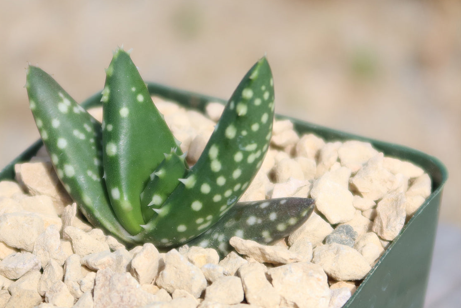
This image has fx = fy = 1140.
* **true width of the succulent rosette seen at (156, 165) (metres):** 0.050
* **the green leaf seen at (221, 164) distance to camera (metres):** 0.182
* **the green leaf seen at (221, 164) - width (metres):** 0.009
